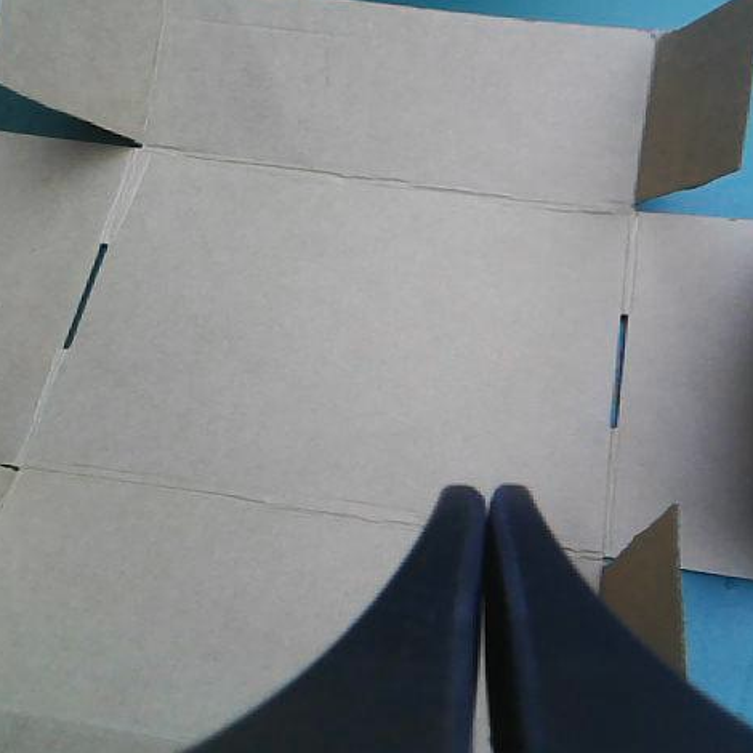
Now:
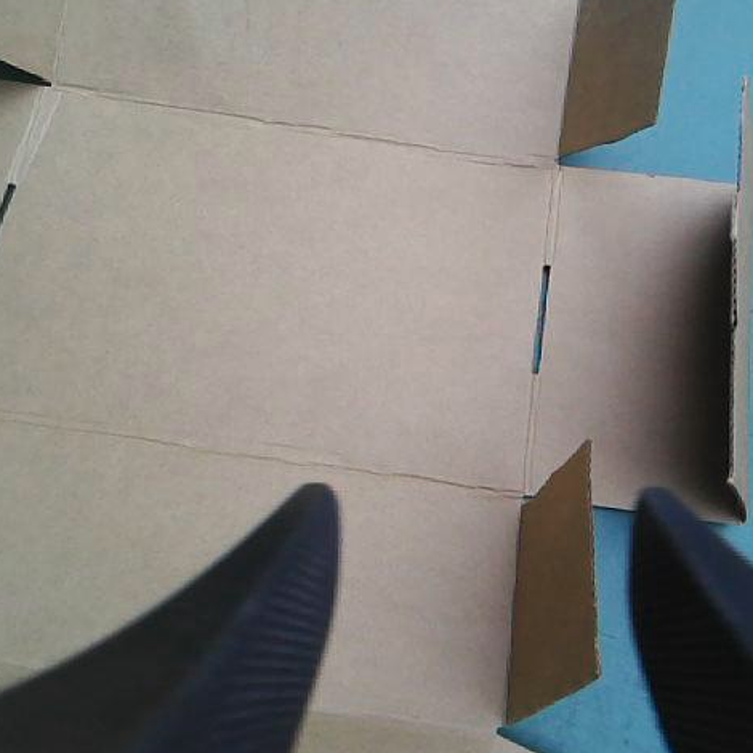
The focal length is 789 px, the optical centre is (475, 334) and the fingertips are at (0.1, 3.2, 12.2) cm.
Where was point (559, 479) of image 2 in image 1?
[644, 544]
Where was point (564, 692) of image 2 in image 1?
out of view
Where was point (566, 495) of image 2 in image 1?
[651, 562]
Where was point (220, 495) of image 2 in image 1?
[299, 553]
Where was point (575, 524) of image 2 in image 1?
[663, 593]
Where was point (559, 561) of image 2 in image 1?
[646, 631]
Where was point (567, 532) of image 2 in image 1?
[654, 601]
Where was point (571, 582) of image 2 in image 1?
[659, 655]
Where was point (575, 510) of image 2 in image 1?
[663, 578]
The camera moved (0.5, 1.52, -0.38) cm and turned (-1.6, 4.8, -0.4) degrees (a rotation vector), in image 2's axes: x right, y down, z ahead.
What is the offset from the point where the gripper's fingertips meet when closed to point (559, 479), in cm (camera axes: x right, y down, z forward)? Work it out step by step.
Match in image 1: (644, 544)
Lens distortion: small
With the camera's turn undone = (644, 544) rotated by (1.6, -4.8, 0.4) degrees = (574, 519)
Disparity in y = 519 - 479 = 40 px
Pixels from centre = 519 - 334 = 185 px
Depth = (focal length * move down - pixels from centre * move ahead) / disparity = (789 * 1.52 - 185 * (-0.38)) / 40 = (1199.28 - (-70.3)) / 40 = 1269.58 / 40 = 31.7 cm
Right of the camera = (x - centre x) * depth / focal length = (559 - 475) * 31.7 / 789 = 3.4 cm
Down from the camera = (y - centre y) * depth / focal length = (479 - 334) * 31.7 / 789 = 5.8 cm
From the fingertips = (right, down, depth) - fingertips = (3.4, 5.8, 31.7) - (0.1, 3.2, 12.2) = (3.3, 2.6, 19.5) cm
Between the fingers? no
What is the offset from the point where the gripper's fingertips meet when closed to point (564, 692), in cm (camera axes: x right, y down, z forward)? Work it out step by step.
Match in image 1: out of view, so can't triangulate
Estimated depth ≈ 28.1 cm
Right of the camera ≈ 3.1 cm
Down from the camera ≈ 12.6 cm
From the fingertips = (right, down, depth) - fingertips = (3.1, 12.6, 28.1) - (0.1, 3.2, 12.2) = (3.0, 9.4, 15.9) cm
Between the fingers? no
